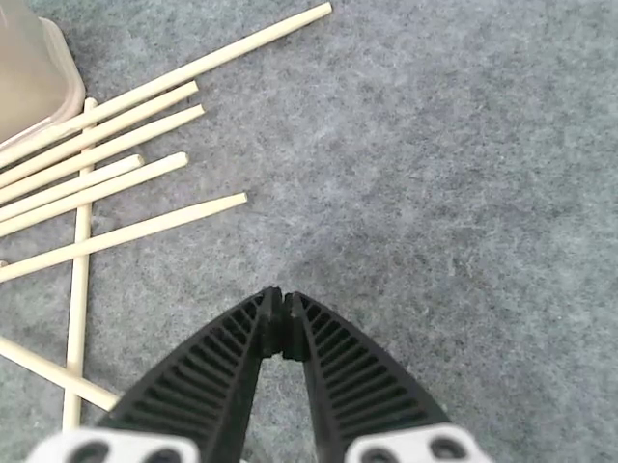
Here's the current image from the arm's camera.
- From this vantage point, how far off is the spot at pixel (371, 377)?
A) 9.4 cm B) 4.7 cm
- A
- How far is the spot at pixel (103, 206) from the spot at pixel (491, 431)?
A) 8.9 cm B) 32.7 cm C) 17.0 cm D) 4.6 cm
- C
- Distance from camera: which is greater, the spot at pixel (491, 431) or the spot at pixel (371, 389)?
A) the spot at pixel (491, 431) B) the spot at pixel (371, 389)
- A
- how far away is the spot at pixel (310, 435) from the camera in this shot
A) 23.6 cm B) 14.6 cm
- B
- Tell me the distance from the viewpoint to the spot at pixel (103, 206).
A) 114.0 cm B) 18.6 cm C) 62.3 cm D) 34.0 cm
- B
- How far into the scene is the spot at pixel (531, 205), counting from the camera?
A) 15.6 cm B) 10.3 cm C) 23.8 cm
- A
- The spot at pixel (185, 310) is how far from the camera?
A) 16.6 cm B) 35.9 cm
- A
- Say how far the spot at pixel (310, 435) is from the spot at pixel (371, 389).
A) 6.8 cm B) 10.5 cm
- A
